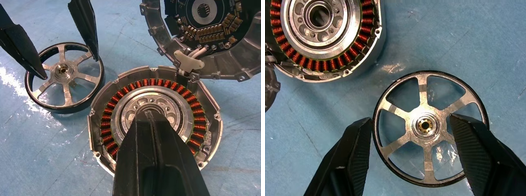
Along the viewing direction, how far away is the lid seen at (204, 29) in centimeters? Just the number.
10.4
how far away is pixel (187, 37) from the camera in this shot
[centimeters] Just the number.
11.6
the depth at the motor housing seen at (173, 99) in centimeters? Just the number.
12.8
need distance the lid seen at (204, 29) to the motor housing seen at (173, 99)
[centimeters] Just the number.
5.4
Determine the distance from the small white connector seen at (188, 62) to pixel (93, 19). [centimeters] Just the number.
8.8
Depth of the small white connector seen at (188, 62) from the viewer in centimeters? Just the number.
12.2
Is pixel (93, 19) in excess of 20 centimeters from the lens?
nope
